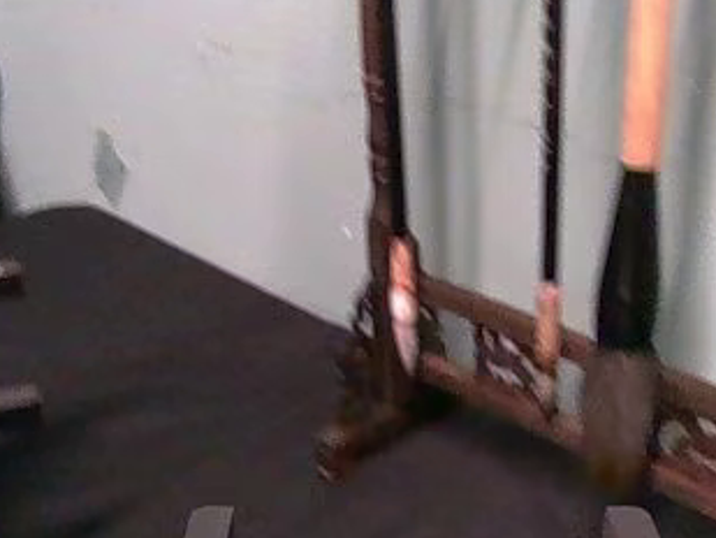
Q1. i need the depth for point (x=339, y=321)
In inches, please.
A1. 24.7 in

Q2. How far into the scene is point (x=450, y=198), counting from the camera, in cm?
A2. 50.5 cm

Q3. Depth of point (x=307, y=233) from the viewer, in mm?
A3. 626 mm

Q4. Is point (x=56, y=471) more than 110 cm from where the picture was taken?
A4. No

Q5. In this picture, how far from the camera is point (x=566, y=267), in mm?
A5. 452 mm

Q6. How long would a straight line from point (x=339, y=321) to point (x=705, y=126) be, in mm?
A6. 315 mm

